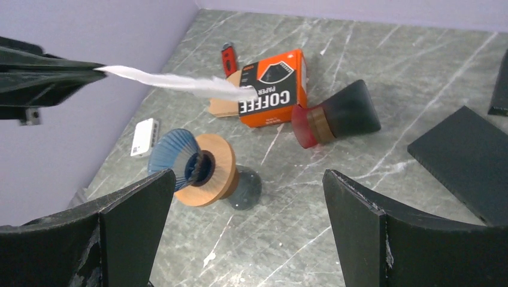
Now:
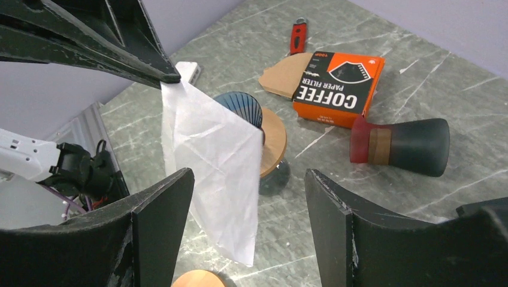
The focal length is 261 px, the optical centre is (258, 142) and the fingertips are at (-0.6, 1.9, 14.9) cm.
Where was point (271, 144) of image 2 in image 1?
[220, 162]
